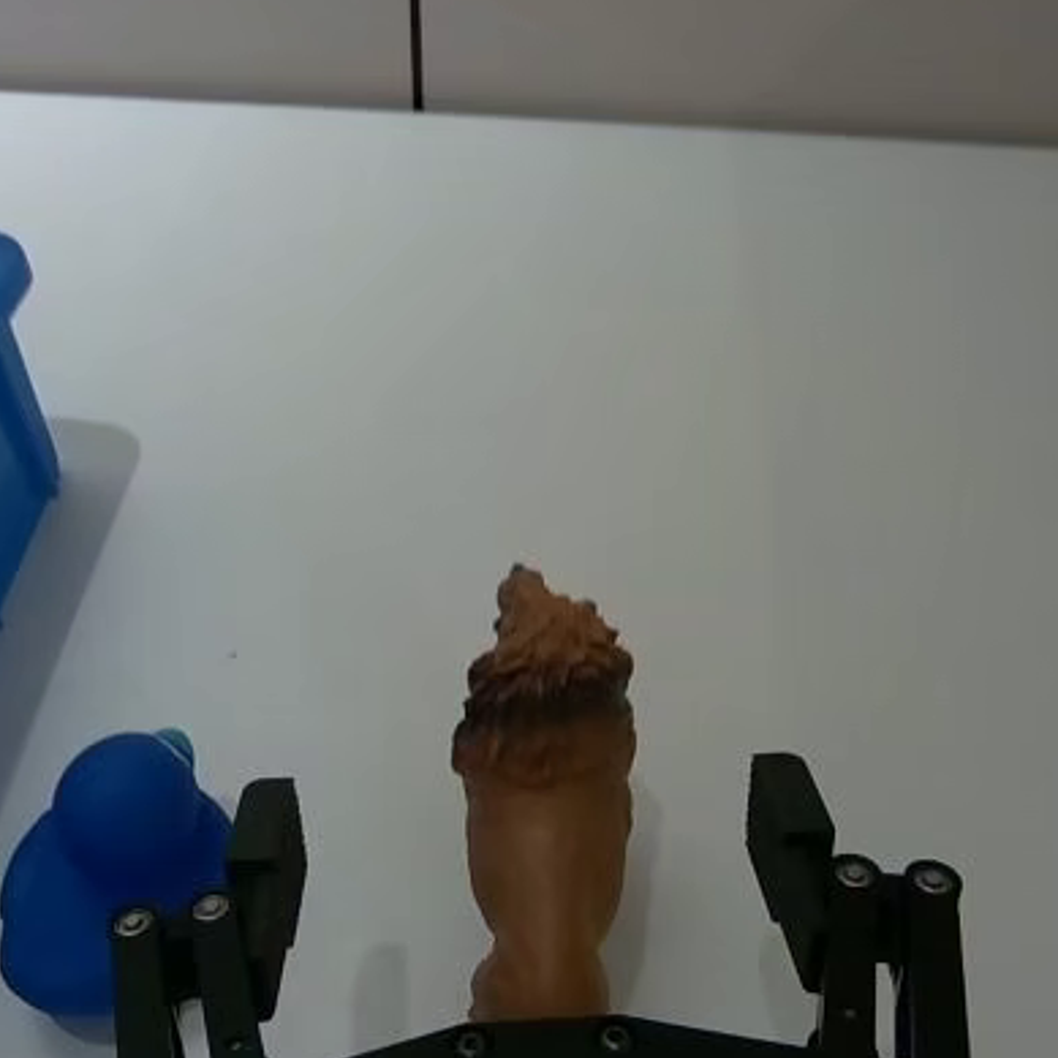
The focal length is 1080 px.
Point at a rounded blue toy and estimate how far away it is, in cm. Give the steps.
Pixel: (131, 833)
Opposite edges: (5, 983), (192, 774)
Apparent size = √((192 − 5)² + (983 − 774)²) = 280 px
True size ≈ 5.0 cm
Depth = focal length × true size / apparent size = 1080 × 5.0 / 280 = 19.3 cm
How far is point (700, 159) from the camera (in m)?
0.437
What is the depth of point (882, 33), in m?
0.427
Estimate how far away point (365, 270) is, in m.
0.382
